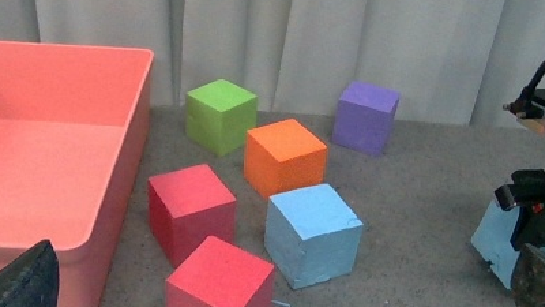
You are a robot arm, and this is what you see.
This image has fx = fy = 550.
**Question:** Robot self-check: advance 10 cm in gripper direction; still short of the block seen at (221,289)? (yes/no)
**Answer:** yes

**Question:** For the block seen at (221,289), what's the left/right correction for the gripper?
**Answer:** left: 1.7 cm

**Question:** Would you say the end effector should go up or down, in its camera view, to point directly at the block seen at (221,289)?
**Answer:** down

